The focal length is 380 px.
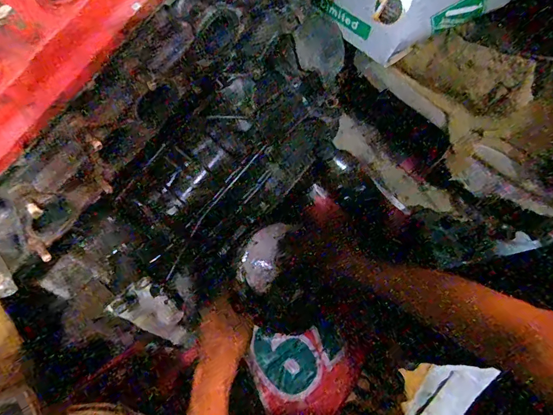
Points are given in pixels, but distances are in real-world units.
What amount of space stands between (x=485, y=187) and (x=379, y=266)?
0.22 metres

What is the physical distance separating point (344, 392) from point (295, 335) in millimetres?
131

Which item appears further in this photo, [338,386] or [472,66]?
[338,386]

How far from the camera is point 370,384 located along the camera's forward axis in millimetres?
691

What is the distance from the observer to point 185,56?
16.19 inches

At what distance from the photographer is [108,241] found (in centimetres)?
48.9

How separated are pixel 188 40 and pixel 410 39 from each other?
295mm

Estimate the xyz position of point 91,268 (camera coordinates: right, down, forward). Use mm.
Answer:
(-230, 76, 475)

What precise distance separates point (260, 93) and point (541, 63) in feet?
1.16

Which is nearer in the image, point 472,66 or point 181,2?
point 181,2

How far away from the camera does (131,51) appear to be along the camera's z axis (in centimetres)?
37.1

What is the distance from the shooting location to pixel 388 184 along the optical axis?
88.5cm

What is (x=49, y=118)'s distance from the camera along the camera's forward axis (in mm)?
352

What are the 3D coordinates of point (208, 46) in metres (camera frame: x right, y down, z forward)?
(-0.076, -0.178, 0.424)

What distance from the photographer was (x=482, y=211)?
0.70 meters

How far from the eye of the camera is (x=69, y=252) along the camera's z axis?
463 mm

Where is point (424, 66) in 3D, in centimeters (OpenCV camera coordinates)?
(21.7, -20.7, 56.0)

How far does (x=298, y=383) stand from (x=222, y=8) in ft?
2.04

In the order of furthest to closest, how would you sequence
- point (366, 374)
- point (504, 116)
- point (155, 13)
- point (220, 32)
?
1. point (366, 374)
2. point (504, 116)
3. point (220, 32)
4. point (155, 13)

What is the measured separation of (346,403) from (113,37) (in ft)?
2.19

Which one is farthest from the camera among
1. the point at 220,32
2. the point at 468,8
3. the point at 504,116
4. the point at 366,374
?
the point at 366,374

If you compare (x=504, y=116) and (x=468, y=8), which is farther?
(x=504, y=116)

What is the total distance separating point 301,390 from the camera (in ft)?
2.30
